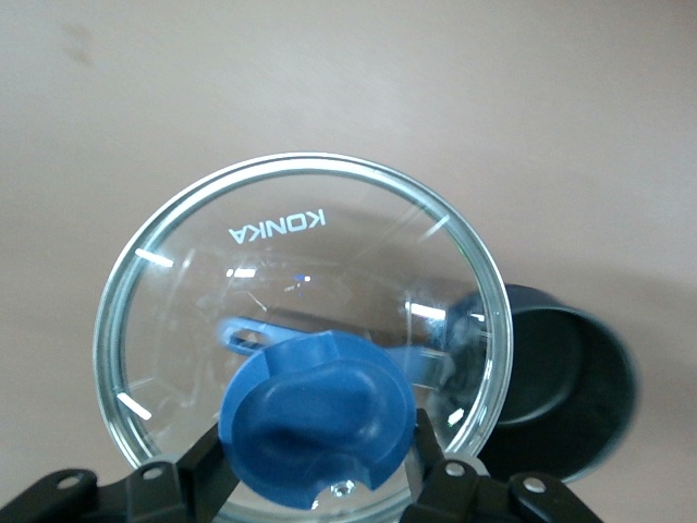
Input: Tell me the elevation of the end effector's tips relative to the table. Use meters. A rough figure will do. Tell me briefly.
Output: To bring its tips level with the table, the hand must descend 0.25 m.
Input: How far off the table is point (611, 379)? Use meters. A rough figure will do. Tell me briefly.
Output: Measured up from the table, point (611, 379) is at 0.05 m.
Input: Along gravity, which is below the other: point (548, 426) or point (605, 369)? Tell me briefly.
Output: Of point (548, 426) and point (605, 369), point (548, 426) is lower.
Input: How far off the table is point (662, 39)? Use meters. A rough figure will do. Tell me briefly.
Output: Relative to the table, the height of point (662, 39) is 0.00 m.
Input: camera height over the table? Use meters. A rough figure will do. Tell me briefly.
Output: The camera is 0.40 m above the table.
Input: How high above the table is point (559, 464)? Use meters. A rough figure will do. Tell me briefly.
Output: Relative to the table, the height of point (559, 464) is 0.07 m.
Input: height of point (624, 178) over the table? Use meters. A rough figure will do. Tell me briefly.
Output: Measured up from the table, point (624, 178) is at 0.00 m.
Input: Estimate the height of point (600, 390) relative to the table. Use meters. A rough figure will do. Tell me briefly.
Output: Measured up from the table, point (600, 390) is at 0.04 m.
